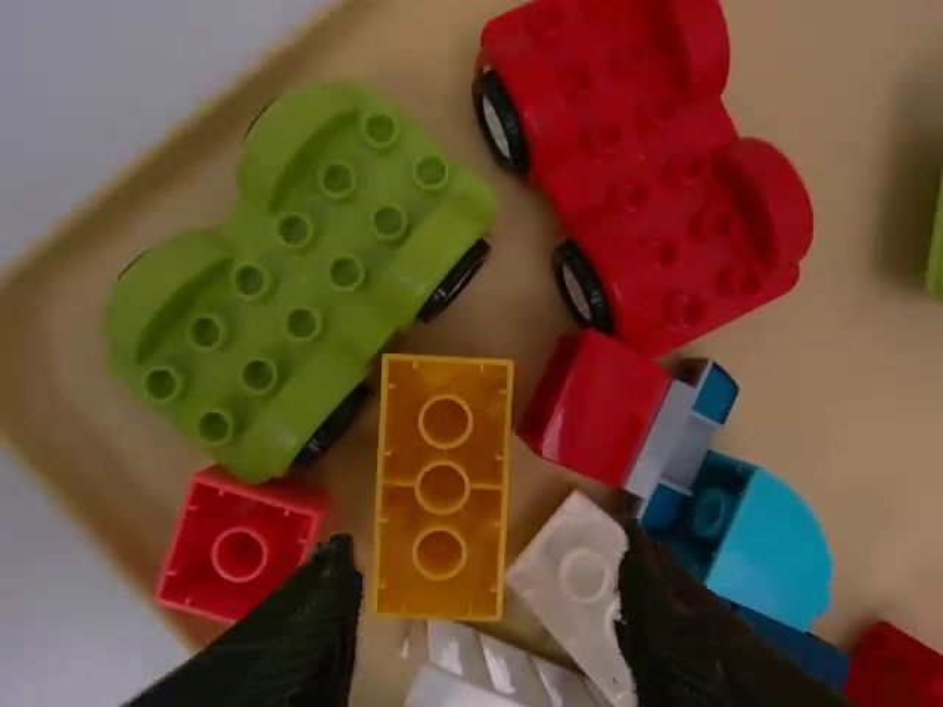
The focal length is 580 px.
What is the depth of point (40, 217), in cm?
15.8
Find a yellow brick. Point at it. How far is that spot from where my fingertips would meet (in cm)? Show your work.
Where the fingertips would meet: pixel (487, 567), depth: about 9.5 cm
Yellow brick: pixel (444, 486), depth: about 14.2 cm
Forward = object depth - fingertip depth = 14.2 - 9.5 = 4.7 cm
Right of the fingertips: about -1.0 cm
Down from the fingertips: about -0.3 cm
Distance = sqrt(forward^2 + right^2 + down^2) = sqrt(4.7^2 + (-1.0)^2 + (-0.3)^2) = 4.8 cm
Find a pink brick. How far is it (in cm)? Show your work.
Location: (240, 544)
Edge pixels: (218, 619), (262, 485)
Size in pixels = sqrt((262 - 218)^2 + (619 - 485)^2) = 141 px
Real size: about 3.3 cm
Distance from the camera = focal length * real size / size in pixels = 580 * 3.3 / 141 = 13.6 cm
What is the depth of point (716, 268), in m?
0.145
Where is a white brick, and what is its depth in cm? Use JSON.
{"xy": [578, 575], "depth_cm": 14.6}
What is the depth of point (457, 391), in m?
0.143
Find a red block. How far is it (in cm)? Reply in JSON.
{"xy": [598, 405], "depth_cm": 14.1}
